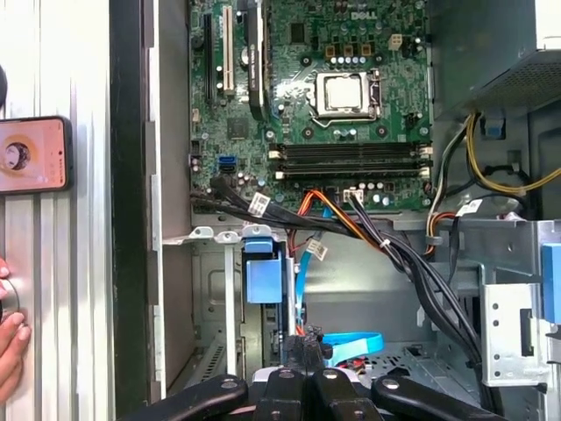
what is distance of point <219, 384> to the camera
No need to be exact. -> 105 millimeters.
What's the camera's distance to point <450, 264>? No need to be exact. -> 282 millimeters.
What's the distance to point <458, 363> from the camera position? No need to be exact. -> 311 millimeters.
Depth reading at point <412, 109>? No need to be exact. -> 353 millimeters.
